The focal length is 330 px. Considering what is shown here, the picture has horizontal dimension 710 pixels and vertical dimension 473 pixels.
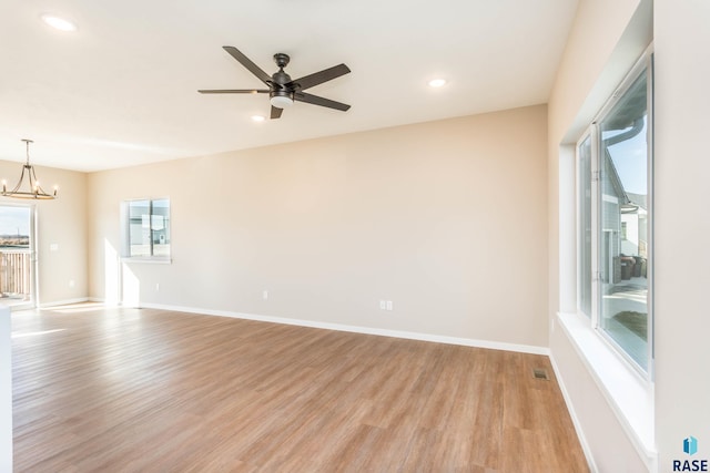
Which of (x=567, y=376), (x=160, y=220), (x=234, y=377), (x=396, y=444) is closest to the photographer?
(x=396, y=444)

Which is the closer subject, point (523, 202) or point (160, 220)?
point (523, 202)

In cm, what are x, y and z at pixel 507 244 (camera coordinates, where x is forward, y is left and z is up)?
(380, -177, -9)

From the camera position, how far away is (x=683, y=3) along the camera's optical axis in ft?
2.88

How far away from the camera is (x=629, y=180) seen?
1.80m

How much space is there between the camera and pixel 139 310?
6078 millimetres

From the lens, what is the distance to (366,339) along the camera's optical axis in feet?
14.0

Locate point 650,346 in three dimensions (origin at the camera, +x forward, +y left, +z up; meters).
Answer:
(1.44, -1.30, -0.48)

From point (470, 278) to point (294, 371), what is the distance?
2.28m

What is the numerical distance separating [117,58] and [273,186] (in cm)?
273

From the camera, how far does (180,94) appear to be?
10.9 feet

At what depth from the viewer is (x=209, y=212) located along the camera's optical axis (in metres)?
5.75

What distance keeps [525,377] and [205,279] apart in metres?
5.05

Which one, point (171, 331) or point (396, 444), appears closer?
point (396, 444)

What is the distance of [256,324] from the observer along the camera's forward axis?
507cm

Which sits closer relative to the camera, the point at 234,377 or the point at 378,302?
the point at 234,377

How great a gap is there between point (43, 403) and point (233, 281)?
298 centimetres

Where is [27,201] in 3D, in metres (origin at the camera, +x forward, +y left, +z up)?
(6.30, 6.32, 0.68)

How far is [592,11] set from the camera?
1.77 m

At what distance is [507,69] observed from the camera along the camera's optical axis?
286cm

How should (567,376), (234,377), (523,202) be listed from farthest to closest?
1. (523,202)
2. (234,377)
3. (567,376)

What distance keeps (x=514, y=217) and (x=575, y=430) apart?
2.21 meters

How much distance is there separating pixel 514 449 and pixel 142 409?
8.82ft
